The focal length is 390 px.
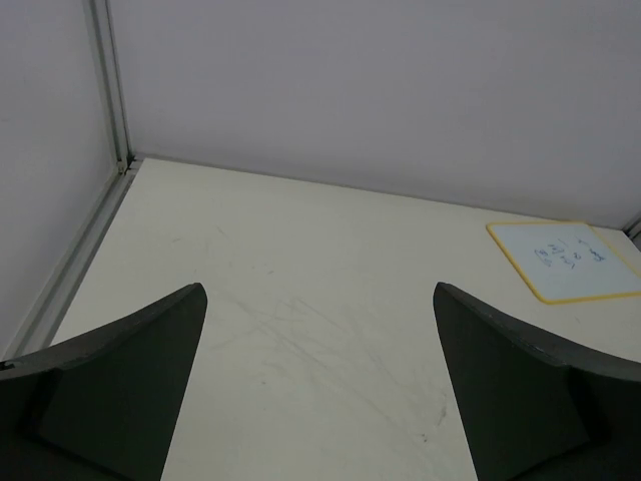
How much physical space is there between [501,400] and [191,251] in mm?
588

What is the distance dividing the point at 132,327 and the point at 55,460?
33 millimetres

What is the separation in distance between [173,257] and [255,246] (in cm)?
13.1

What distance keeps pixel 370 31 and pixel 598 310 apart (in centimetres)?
64.7

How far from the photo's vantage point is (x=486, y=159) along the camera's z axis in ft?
2.687

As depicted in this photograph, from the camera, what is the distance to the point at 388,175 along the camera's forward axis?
84.3cm

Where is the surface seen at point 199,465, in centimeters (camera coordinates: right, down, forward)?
(-13.1, 23.2, 41.4)

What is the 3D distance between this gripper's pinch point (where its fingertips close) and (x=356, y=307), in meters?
0.468

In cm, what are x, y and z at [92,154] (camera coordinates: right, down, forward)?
(-40.5, -16.2, 68.4)

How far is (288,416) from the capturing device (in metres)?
0.469

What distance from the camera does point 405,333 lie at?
59.0cm

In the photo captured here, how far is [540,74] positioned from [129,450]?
82.6 centimetres

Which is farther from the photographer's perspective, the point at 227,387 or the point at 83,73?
the point at 83,73

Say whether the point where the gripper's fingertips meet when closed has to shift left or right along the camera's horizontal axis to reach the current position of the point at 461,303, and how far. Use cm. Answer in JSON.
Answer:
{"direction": "right", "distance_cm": 4.5}

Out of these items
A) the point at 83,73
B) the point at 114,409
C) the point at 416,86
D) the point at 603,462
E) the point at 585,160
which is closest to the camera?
the point at 603,462

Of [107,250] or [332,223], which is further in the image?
[332,223]

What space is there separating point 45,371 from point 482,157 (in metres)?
0.864

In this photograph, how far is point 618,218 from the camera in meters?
0.939

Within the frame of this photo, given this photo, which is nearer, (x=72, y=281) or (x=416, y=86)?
(x=72, y=281)

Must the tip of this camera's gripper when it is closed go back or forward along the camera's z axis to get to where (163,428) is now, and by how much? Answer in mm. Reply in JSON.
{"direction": "back", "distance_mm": 38}

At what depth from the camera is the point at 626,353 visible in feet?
2.163

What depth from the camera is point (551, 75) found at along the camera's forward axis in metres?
0.699

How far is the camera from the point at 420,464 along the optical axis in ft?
1.499

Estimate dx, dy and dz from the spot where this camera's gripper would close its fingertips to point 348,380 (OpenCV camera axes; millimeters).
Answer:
(35, 159, 368)

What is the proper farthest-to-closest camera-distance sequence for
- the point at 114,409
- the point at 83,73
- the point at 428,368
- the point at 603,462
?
the point at 83,73 > the point at 428,368 > the point at 114,409 > the point at 603,462

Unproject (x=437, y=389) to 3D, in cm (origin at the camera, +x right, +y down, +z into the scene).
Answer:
(15.6, 19.4, 53.2)

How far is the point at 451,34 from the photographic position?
649mm
